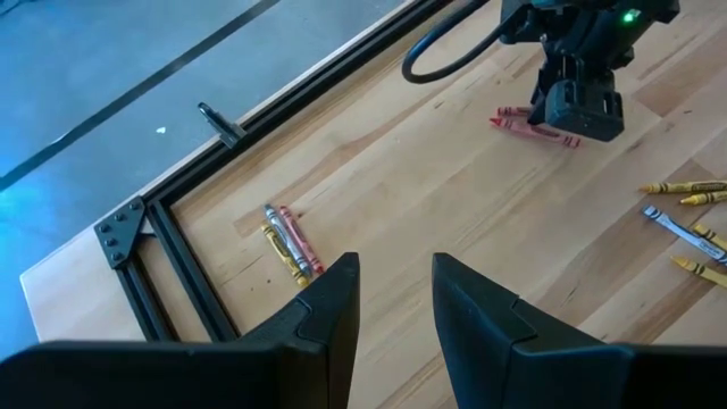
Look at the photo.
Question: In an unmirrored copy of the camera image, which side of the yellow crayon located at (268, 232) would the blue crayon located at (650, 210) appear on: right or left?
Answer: right

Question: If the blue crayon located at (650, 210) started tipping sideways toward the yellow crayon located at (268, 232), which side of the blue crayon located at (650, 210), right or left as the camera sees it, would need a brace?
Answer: left

